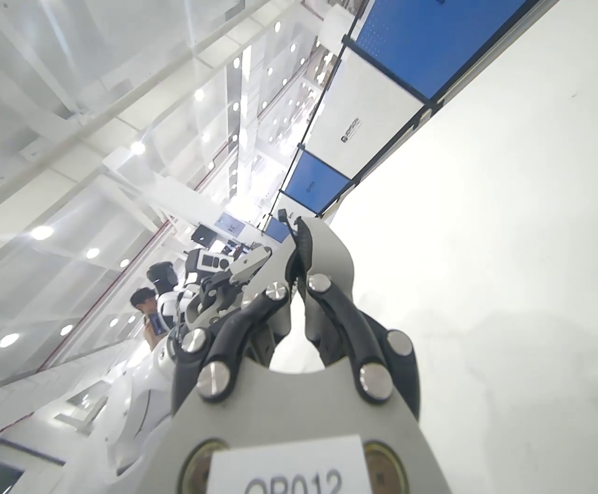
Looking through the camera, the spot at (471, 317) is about 0.15 m away.
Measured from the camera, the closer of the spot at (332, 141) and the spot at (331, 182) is the spot at (332, 141).
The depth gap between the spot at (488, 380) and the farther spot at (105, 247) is 4.00 m.
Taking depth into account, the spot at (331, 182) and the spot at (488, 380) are 2.78 m apart.
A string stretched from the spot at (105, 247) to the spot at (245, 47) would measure 4.75 m.
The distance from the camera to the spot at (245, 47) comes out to 3.99 m.
